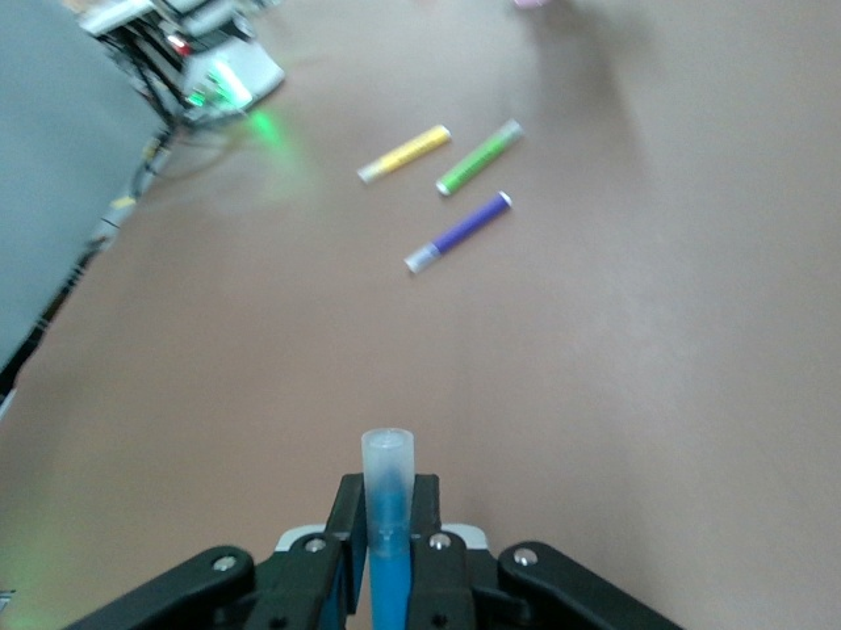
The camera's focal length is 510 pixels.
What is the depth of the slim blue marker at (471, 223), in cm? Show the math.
Real span ~ 13.0 cm
Opposite edges: (409, 267), (508, 197)
Span in pixels = sqrt((508 - 409)**2 + (267 - 197)**2) = 121 px
Depth = focal length * real span / span in pixels = 510 * 13.0 / 121 = 54.8 cm
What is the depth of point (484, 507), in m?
0.36
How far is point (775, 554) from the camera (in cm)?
28.7
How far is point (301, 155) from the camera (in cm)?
81.8
